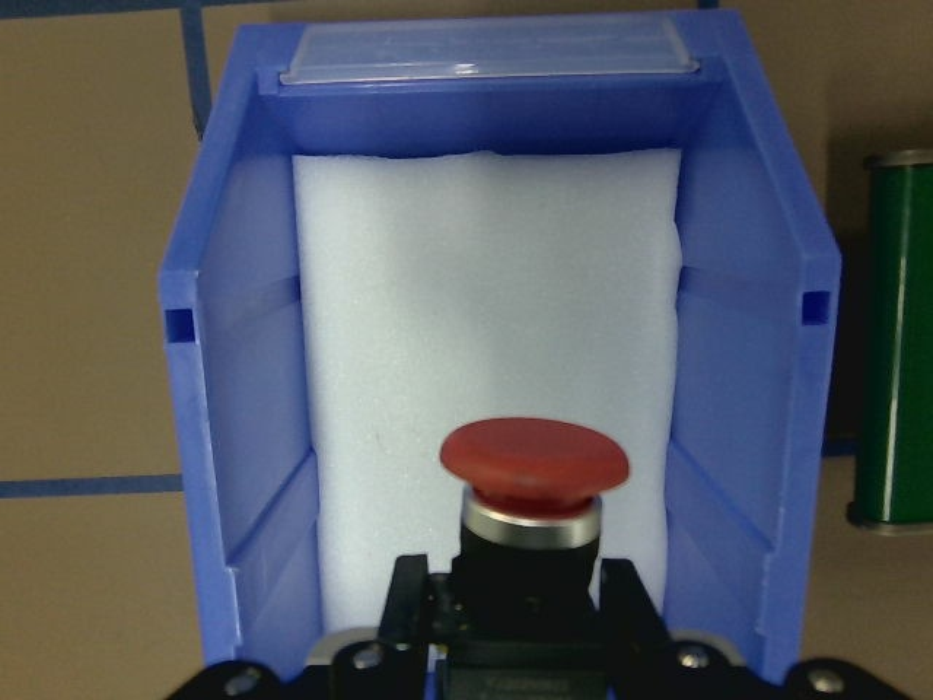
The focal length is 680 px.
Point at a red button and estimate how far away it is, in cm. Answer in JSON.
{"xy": [532, 467], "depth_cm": 13.7}
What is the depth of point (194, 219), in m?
0.215
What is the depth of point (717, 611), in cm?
26.7
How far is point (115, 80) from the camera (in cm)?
31.8
